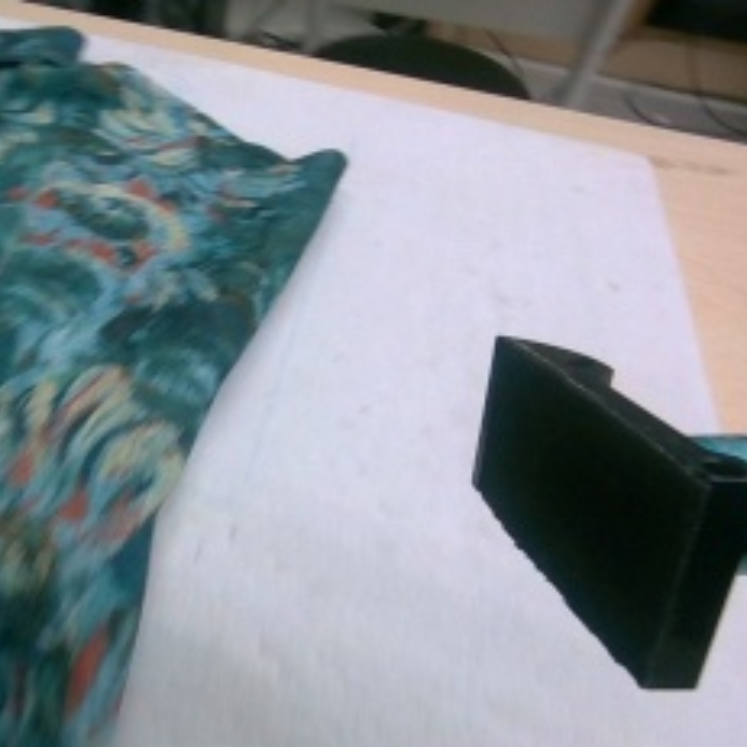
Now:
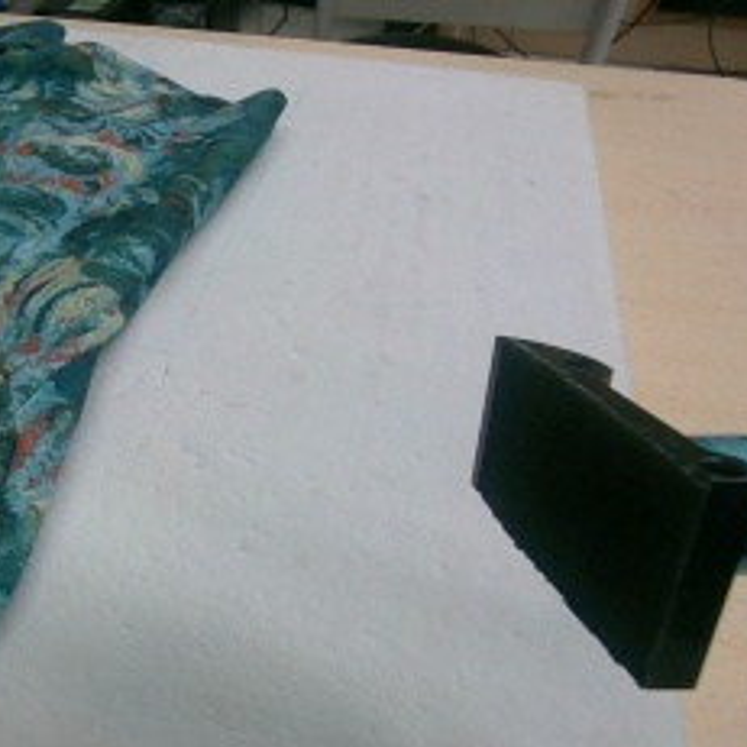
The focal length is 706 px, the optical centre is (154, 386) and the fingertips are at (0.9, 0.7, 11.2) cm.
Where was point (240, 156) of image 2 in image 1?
[302, 237]
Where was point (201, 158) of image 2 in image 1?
[261, 239]
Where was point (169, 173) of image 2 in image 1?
[224, 255]
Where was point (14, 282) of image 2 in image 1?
[49, 402]
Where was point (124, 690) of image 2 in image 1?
out of view
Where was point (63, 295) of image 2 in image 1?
[114, 436]
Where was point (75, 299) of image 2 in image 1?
[130, 442]
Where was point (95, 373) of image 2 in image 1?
[153, 542]
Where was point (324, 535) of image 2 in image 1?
out of view
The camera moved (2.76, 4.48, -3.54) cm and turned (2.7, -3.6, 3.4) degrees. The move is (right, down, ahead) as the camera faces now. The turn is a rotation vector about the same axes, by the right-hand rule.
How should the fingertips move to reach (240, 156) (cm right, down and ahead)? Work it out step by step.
In image 1: (302, 237)
Lens distortion: small
Corrected for the turn = (302, 237) rotated by (-2.7, 3.6, -3.4) degrees = (339, 260)
Parallax in y = 260 − 156 = 104 px
Pixels from centre = 260 − 386 = -126 px
Depth = (focal length × move down − pixels from centre × move ahead) / parallax = (706 × 4.48 − (-126) × (-3.54)) / 104 = (3162.88 − 446.04) / 104 = 2716.84 / 104 = 26.1 cm
Right of the camera = (x − centre x) × depth / focal length = (240 − 154) × 26.1 / 706 = 3.2 cm
Down from the camera = (y − centre y) × depth / focal length = (156 − 386) × 26.1 / 706 = -8.5 cm
Offset = (right, down, depth) − fingertips = (3.2, -8.5, 26.1) − (0.9, 0.7, 11.2) = (2.3, -9.2, 14.9) cm
Would the fingertips close on that exact spot? no
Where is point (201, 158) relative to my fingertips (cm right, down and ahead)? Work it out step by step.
In image 1: (261, 239)
Lens distortion: small
Corrected for the turn = (261, 239) rotated by (-2.7, 3.6, -3.4) degrees = (298, 265)
Parallax in y = 265 − 158 = 107 px
Pixels from centre = 265 − 386 = -121 px
Depth = (focal length × move down − pixels from centre × move ahead) / parallax = (706 × 4.48 − (-121) × (-3.54)) / 107 = (3162.88 − 428.34) / 107 = 2734.54 / 107 = 25.6 cm
Right of the camera = (x − centre x) × depth / focal length = (201 − 154) × 25.6 / 706 = 1.7 cm
Down from the camera = (y − centre y) × depth / focal length = (158 − 386) × 25.6 / 706 = -8.3 cm
Offset = (right, down, depth) − fingertips = (1.7, -8.3, 25.6) − (0.9, 0.7, 11.2) = (0.8, -9.0, 14.4) cm
Would the fingertips close on that exact spot? no
